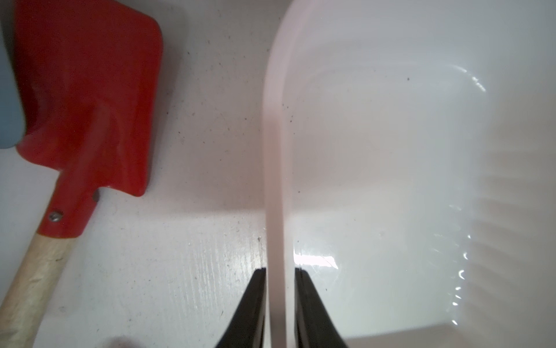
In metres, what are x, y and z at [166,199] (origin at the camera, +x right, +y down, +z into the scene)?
(-0.071, 0.017, 0.123)

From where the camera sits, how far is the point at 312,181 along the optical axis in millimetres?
125

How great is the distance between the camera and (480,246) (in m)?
0.14

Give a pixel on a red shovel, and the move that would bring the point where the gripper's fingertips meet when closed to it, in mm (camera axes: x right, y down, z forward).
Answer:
(90,99), offset (-104, -87, 11)

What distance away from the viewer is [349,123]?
0.390 ft

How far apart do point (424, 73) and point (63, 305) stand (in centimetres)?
26.7

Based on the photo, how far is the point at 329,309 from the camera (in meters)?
0.14

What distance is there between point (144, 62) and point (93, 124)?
1.81 inches

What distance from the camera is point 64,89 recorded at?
0.343 ft

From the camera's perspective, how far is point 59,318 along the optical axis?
12.9 centimetres

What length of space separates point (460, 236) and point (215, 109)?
187mm

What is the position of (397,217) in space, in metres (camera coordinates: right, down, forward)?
(0.081, 0.029, 0.133)

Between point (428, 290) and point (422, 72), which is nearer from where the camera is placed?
point (422, 72)

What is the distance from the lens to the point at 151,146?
117 millimetres

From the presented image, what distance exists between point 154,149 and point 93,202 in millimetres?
45

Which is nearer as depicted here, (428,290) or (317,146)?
(317,146)

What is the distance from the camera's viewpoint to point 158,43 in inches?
3.80
